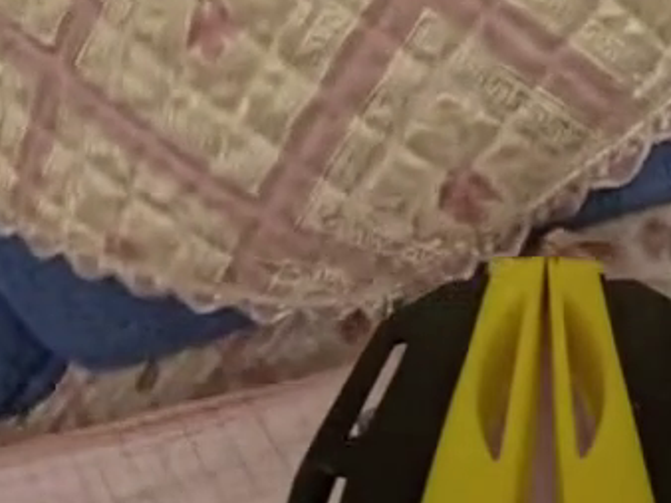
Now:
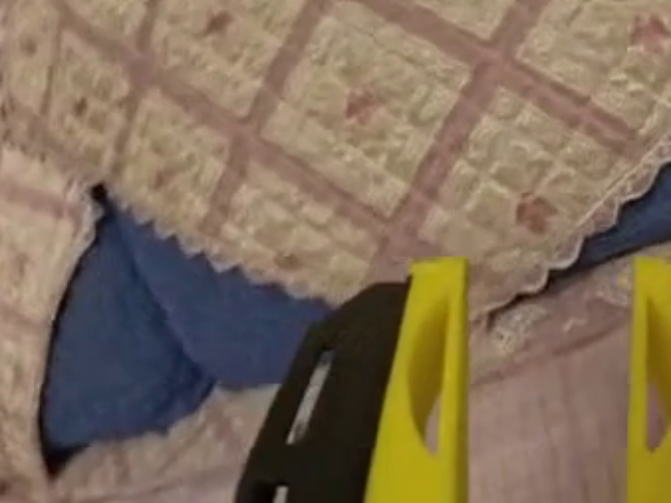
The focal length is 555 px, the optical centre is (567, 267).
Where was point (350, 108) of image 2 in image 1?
[194, 31]
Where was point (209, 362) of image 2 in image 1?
[57, 345]
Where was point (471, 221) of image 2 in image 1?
[373, 204]
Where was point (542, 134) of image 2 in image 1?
[487, 86]
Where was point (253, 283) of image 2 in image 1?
[83, 276]
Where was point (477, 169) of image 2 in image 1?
[383, 133]
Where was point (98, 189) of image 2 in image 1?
out of view
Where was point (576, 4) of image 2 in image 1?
out of view
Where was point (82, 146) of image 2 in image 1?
out of view
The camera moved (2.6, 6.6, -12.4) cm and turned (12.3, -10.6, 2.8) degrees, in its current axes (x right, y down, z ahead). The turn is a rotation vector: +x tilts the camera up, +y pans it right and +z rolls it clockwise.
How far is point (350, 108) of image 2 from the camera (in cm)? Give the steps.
In image 1: (194, 31)
Lens distortion: too large to triangulate
Depth by eye: about 39.3 cm
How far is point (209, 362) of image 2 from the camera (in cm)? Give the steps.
In image 1: (57, 345)
Lens distortion: too large to triangulate
Depth by eye: about 53.9 cm
